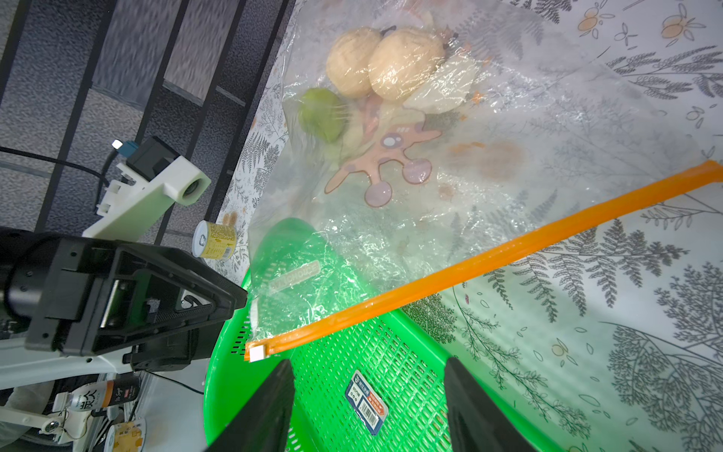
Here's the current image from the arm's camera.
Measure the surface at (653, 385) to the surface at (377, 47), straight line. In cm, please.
36.7
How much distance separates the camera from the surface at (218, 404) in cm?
30.8
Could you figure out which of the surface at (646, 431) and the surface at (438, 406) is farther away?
surface at (438, 406)
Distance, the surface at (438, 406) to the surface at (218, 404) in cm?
26.2
